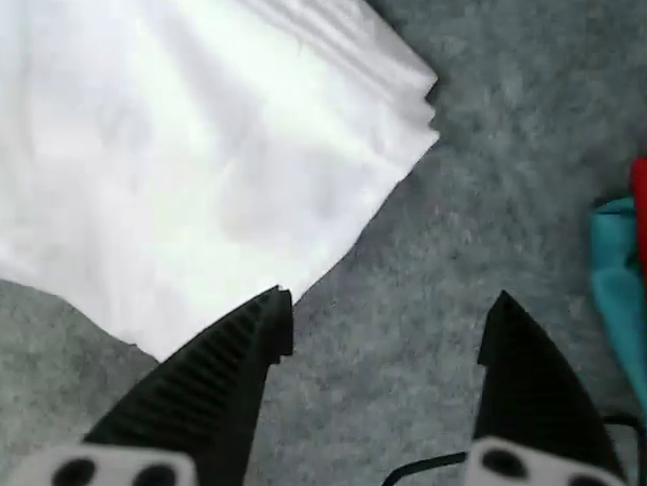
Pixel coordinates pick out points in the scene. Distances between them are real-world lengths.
1. Let me check the distance from the point at 78,476 to the point at 342,382.
About 17.1 cm.
2. distance camera the point at 436,157
About 18.4 cm.
3. Depth to the point at 342,382, please.
About 23.6 cm.
4. At what distance from the camera does the point at 223,122 appear?
About 18.7 cm.
5. Tell me the distance from the viewpoint to the point at 492,97.
About 17.4 cm.
6. Which one is farther, camera-wise: the point at 78,476 or the point at 239,385?
The point at 239,385.
